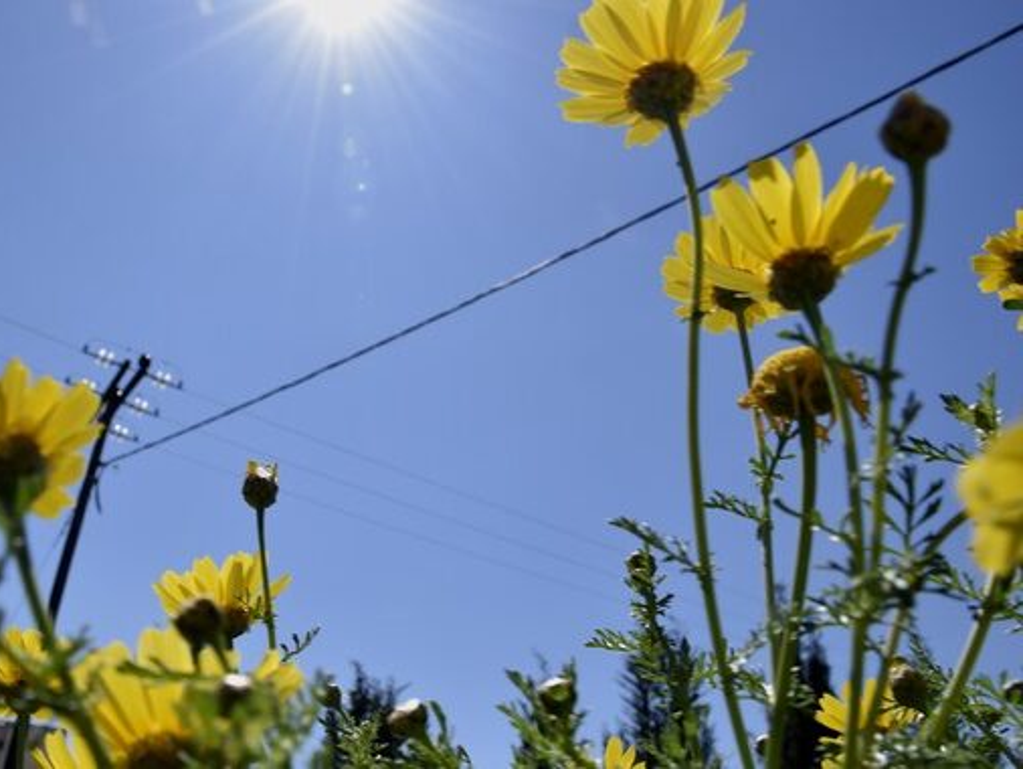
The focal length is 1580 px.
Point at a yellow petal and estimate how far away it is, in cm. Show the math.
Location: (745, 221)
Edges: (718, 185), (771, 260)
Size in the image = sqrt((771 - 718)^2 + (260 - 185)^2) = 92 px
Real size ≈ 2.3 cm
Depth = focal length * real size / size in the image = 1580 * 2.3 / 92 = 39.5 cm
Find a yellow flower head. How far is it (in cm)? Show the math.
Location: (801, 227)
Edges: (712, 272), (892, 187)
Size in the image = sqrt((892 - 712)^2 + (272 - 187)^2) = 199 px
Real size ≈ 5.0 cm
Depth = focal length * real size / size in the image = 1580 * 5.0 / 199 = 39.7 cm
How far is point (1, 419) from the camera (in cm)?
34.7
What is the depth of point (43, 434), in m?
0.355
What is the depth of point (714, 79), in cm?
47.1
